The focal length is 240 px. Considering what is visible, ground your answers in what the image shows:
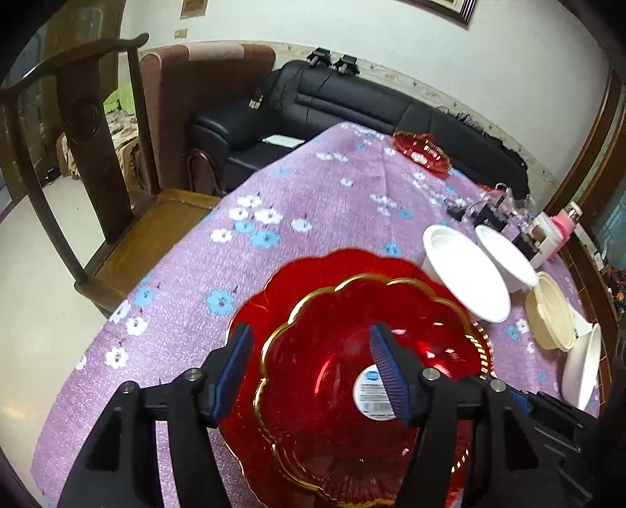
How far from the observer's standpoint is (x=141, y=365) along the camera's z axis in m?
0.122

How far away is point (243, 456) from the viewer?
8.2 cm

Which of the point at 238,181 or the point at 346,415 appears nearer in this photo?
the point at 346,415

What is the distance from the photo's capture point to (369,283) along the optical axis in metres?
0.168

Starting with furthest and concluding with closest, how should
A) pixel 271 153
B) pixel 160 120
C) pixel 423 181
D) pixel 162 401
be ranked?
pixel 271 153 > pixel 160 120 > pixel 423 181 > pixel 162 401

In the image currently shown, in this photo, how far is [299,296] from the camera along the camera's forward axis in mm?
158

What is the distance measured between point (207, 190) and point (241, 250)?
3.897 feet

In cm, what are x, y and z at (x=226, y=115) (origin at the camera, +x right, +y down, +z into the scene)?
(-44.2, -76.5, 101.6)

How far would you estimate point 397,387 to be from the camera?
7.6 cm

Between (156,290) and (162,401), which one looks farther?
(156,290)

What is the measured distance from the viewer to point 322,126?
122.4 centimetres

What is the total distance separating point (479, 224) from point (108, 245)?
0.859 meters

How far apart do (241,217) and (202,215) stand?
45.5 cm

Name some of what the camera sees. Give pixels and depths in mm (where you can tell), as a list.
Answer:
- larger red plate [250, 309]: 135 mm
- wooden chair [98, 168]
- black sofa [352, 98]: 1133 mm
- white plate [583, 367]
- cream bowl [548, 313]

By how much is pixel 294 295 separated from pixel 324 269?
3.0 cm

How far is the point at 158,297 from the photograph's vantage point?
0.523 ft

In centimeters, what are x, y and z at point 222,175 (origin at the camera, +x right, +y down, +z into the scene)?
(-45.3, -44.3, 109.7)

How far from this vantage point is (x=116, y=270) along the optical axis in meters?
0.434
